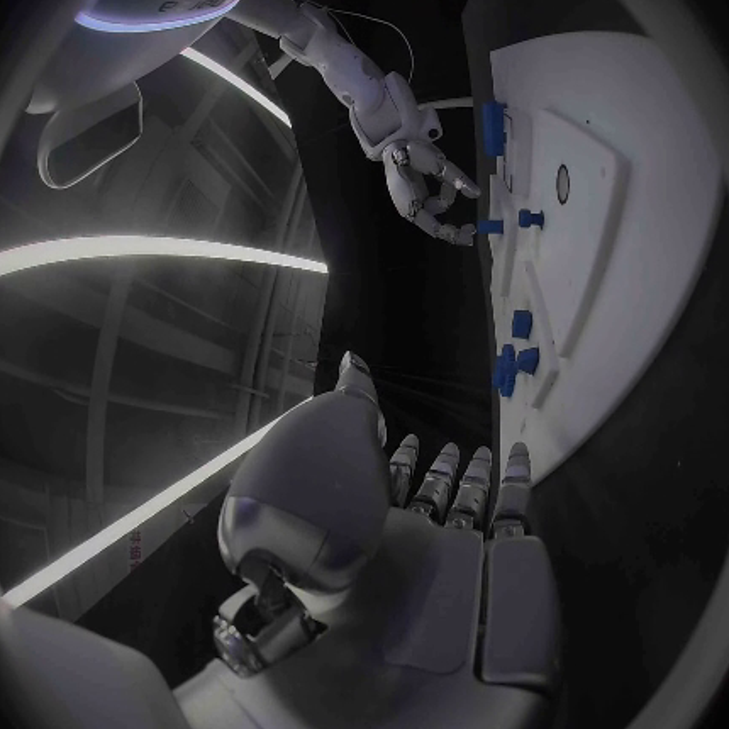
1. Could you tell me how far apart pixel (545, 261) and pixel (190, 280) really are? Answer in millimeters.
The distance is about 2502 mm.
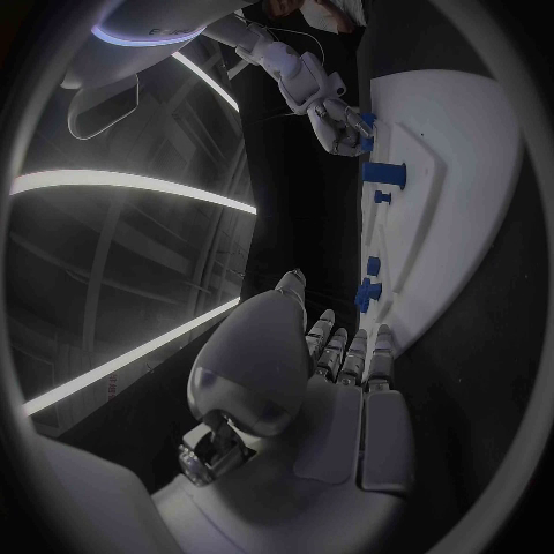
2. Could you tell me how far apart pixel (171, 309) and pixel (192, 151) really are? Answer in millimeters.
The distance is about 2069 mm.
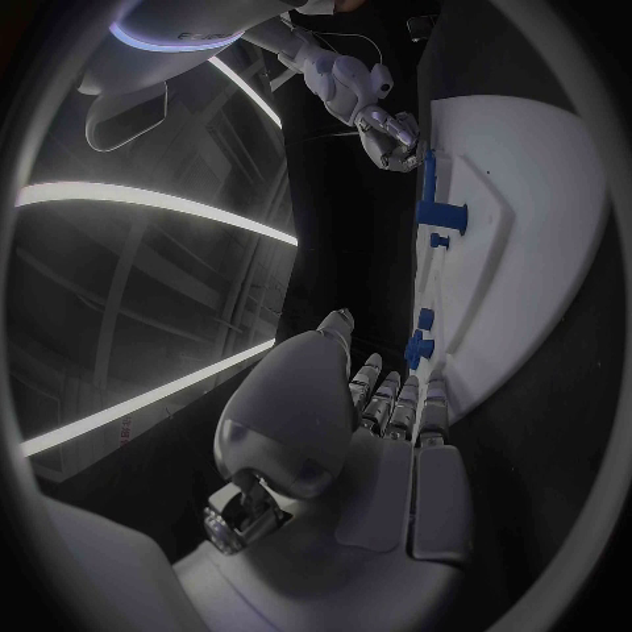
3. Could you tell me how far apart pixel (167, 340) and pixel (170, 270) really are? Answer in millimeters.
The distance is about 697 mm.
